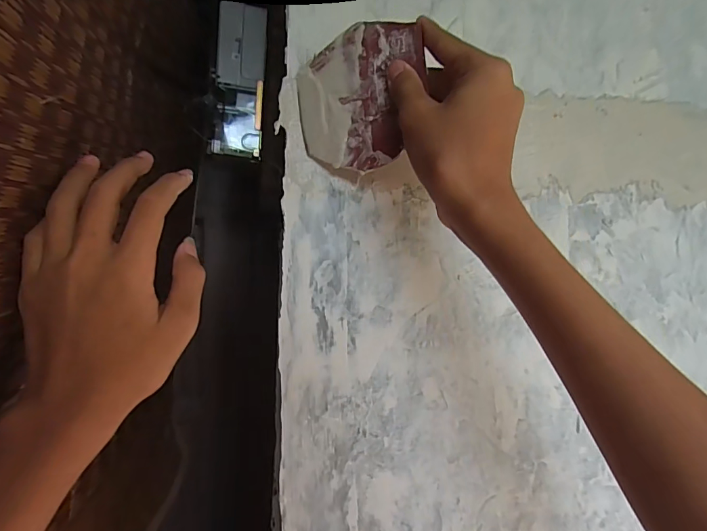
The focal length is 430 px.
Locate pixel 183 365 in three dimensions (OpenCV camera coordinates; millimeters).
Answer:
(-331, 195, 833)

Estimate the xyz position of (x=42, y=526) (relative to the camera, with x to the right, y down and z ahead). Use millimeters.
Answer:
(-145, 122, 199)

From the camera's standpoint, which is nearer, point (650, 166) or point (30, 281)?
point (30, 281)

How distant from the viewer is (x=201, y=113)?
19.83 inches

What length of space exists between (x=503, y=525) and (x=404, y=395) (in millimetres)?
133

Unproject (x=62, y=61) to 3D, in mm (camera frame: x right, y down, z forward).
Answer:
(-162, -114, 238)

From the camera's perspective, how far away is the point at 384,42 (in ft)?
0.955

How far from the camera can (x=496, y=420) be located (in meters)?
0.340

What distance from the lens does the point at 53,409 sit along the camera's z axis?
214 millimetres

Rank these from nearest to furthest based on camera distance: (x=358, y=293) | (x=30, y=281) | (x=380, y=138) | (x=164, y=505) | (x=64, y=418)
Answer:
(x=64, y=418) → (x=30, y=281) → (x=380, y=138) → (x=358, y=293) → (x=164, y=505)

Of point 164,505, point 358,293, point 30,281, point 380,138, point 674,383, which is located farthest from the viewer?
point 164,505

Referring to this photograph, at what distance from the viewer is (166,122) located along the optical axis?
0.452 m

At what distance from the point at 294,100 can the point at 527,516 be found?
0.372m

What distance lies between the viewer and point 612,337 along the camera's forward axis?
0.195 metres

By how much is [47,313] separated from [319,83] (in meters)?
0.224

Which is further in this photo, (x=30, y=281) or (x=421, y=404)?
(x=421, y=404)

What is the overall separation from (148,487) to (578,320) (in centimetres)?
53.3

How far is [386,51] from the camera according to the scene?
29.1cm

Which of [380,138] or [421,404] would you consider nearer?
[380,138]

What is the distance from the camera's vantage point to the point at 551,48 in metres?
0.346

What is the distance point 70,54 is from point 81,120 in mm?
41

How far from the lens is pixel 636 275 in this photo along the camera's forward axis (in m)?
0.359

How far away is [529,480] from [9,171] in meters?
0.403
